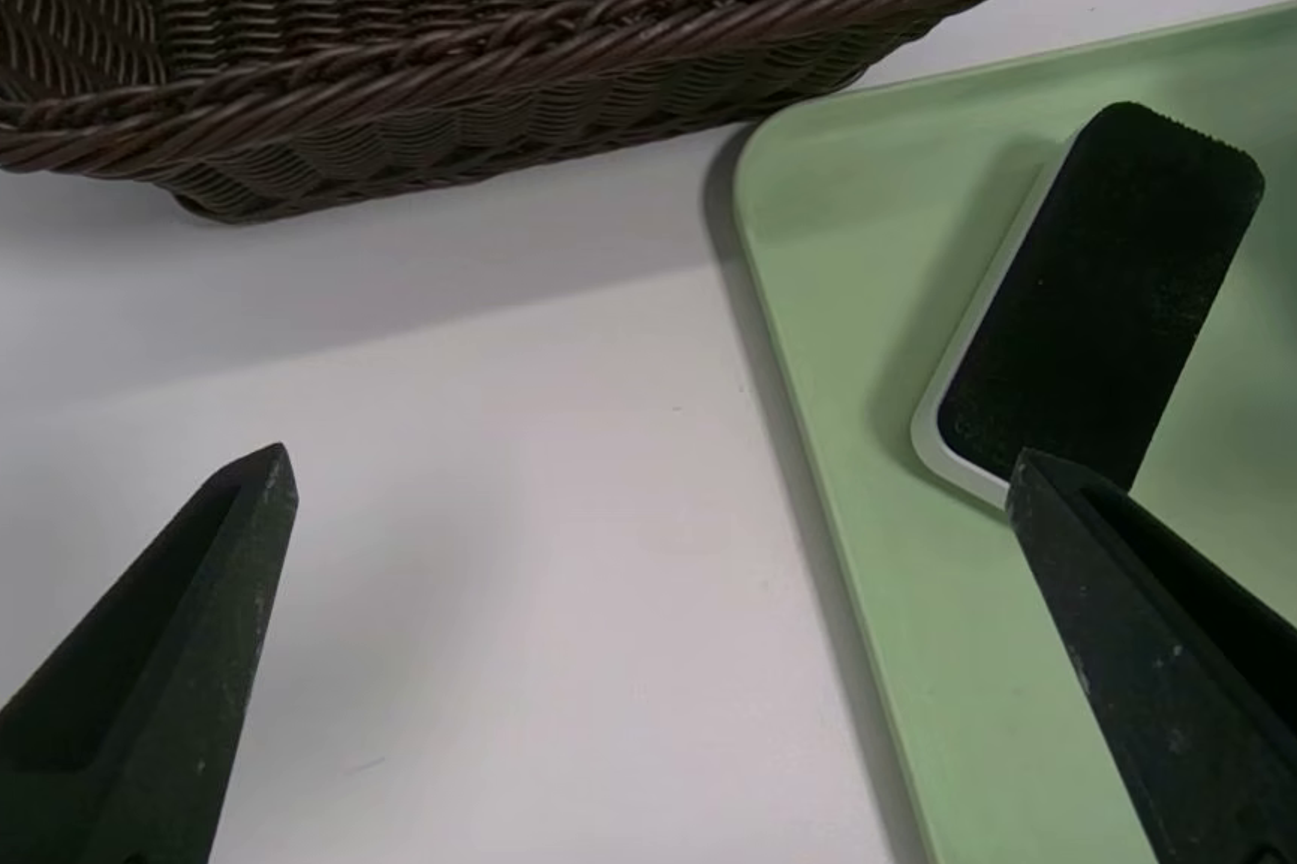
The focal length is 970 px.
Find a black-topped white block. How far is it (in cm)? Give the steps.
Position in the image: (1095, 300)
Edge pixels: (996, 506), (1171, 120)
Size in the image = √((1171 - 996)² + (506 - 120)²) = 424 px
Real size ≈ 13.1 cm
Depth = focal length · real size / size in the image = 970 · 13.1 / 424 = 30.0 cm
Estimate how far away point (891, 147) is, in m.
0.323
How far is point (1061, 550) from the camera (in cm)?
11.1
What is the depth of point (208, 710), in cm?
9.2
